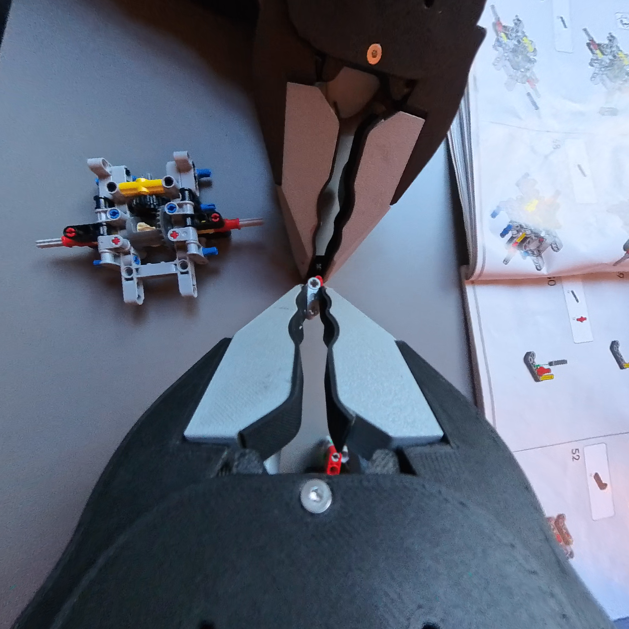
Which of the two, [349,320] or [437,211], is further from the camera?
[437,211]

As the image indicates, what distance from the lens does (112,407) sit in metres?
0.17

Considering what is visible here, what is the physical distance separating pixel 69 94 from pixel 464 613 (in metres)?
0.30

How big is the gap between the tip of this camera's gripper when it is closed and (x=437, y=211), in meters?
0.12

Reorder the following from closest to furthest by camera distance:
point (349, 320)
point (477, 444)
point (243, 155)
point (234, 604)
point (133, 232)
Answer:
point (234, 604) < point (477, 444) < point (349, 320) < point (133, 232) < point (243, 155)

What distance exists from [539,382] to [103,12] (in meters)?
0.41

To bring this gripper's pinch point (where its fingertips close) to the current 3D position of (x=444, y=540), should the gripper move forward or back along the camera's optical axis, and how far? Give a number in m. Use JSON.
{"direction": "back", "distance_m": 0.108}

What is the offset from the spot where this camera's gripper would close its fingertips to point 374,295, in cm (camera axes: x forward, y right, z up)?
(3.9, 4.4, 0.0)

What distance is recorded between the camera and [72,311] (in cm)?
16.9

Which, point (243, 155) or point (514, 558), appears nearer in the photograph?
point (514, 558)

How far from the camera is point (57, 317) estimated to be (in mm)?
167

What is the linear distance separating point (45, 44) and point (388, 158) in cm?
24.4

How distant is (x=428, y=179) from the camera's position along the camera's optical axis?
0.660 feet

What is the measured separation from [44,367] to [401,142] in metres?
0.24

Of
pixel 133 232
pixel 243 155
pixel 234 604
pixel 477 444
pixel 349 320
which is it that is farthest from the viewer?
pixel 243 155

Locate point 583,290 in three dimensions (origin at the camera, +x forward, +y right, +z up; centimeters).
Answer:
(20.5, 20.9, 1.8)

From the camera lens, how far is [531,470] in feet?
0.63

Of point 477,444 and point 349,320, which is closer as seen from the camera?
point 477,444

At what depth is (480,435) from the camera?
65 millimetres

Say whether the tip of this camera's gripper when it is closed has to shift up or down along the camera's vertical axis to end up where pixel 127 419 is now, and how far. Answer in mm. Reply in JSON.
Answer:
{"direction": "down", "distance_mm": 81}

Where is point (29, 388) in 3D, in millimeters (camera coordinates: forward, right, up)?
(163, -176, -45)

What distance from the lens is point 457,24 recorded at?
10.1 centimetres

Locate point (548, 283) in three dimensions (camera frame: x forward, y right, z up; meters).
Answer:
(0.202, 0.179, 0.024)

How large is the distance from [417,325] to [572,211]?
0.14 meters

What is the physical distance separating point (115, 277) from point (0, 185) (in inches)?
3.59

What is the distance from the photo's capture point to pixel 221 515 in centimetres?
4.7

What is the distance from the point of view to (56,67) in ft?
0.58
